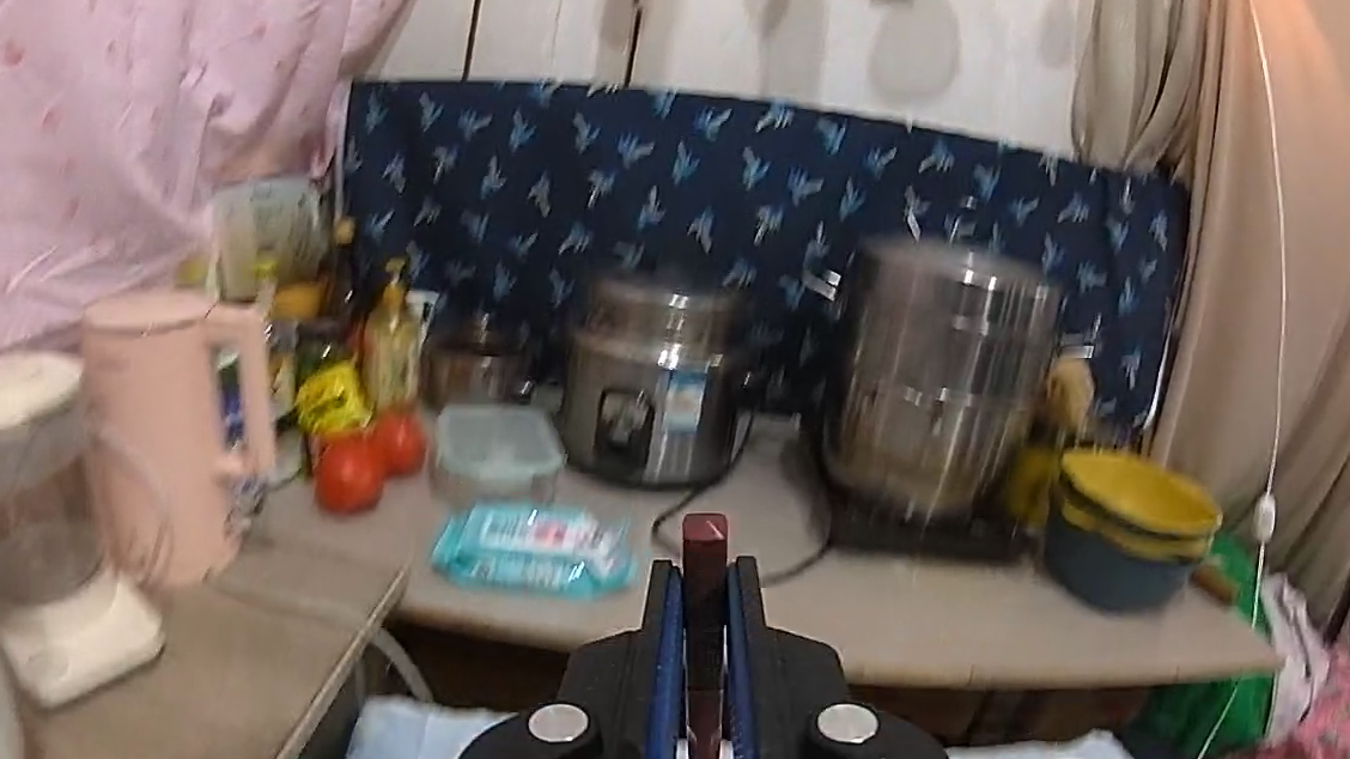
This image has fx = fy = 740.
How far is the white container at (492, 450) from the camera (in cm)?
87.4
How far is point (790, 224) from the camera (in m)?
1.12
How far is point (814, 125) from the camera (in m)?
1.07
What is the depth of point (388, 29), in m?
1.07
